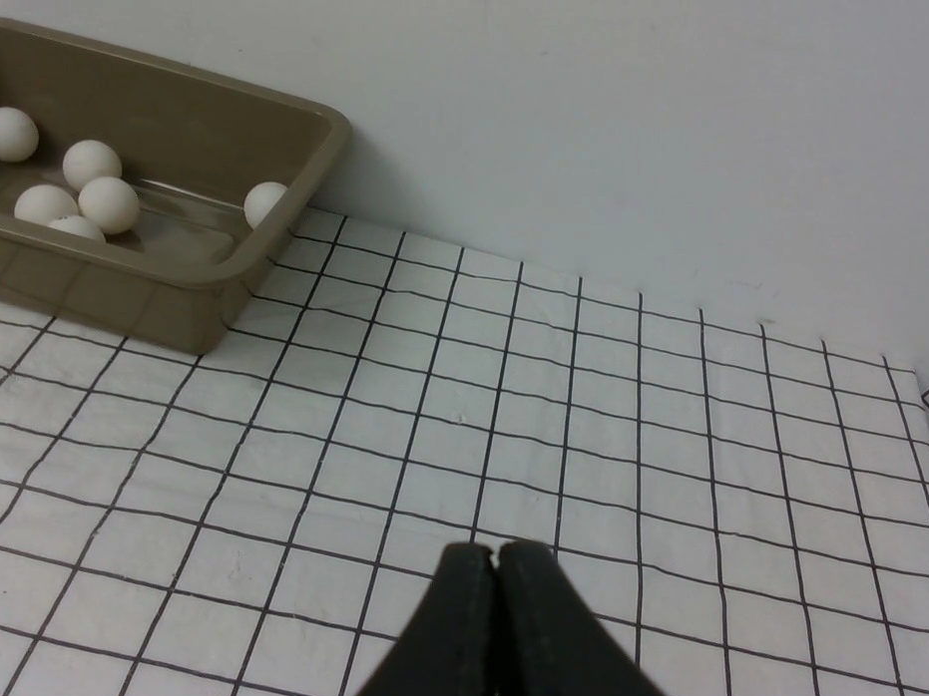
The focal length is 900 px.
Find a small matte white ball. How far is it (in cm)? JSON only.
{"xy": [9, 131], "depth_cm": 67.4}
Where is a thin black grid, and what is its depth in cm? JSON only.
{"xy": [461, 257], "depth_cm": 70.3}
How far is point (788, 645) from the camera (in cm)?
49.1
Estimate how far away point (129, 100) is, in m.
0.671
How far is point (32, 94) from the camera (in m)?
0.683
